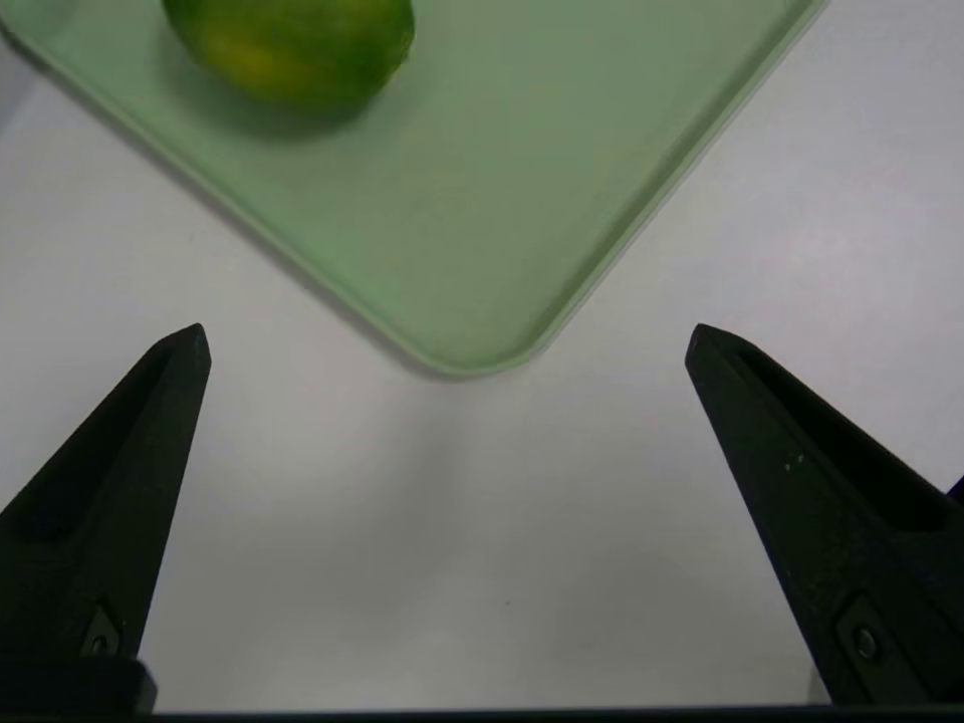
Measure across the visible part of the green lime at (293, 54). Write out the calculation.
True size ≈ 6.8 cm
Endpoints: (192, 54), (406, 54)
Size in the image = 406 - 192 = 214 px
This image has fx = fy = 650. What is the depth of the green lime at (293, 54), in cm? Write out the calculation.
Distance = focal length * true size / size in the image = 650 * 6.8 / 214 = 20.7 cm
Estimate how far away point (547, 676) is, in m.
0.24
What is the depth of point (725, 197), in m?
0.23
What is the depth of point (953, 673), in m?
0.06
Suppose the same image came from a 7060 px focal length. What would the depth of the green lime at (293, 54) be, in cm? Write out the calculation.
Distance = focal length * true size / size in the image = 7060 * 6.8 / 214 = 224.3 cm
